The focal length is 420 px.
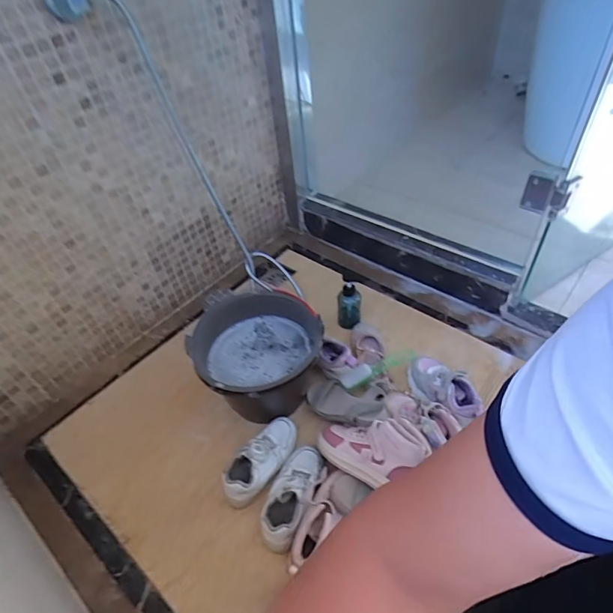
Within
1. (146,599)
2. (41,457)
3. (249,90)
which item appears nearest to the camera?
(146,599)

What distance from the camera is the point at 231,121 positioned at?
44.95 inches

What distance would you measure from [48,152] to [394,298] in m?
0.92

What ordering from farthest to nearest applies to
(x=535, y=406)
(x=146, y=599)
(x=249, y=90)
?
(x=249, y=90)
(x=146, y=599)
(x=535, y=406)

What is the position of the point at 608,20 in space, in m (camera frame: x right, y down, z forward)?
(0.549, -0.520, 0.763)

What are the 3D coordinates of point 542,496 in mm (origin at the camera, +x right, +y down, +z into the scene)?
(112, 90, 199)

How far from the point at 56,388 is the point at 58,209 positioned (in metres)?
0.47

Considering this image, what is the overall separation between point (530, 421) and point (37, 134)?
0.95 metres

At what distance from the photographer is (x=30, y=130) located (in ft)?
2.62

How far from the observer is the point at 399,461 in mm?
762

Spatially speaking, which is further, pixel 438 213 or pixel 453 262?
pixel 438 213

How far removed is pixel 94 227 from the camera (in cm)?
97.2

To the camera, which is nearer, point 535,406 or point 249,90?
point 535,406

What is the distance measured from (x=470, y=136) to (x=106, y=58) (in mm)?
1250

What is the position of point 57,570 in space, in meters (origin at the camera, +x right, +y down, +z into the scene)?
(-0.476, 0.504, 0.800)

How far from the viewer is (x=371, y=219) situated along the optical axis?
1.33m

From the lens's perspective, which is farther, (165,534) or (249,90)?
(249,90)

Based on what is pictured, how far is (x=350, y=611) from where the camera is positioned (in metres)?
0.26

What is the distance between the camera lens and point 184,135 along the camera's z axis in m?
0.99

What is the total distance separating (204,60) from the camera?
99.3 centimetres

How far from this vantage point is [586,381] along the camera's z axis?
0.18 meters

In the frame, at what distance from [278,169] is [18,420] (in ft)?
3.34

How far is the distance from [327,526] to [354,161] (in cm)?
142.9
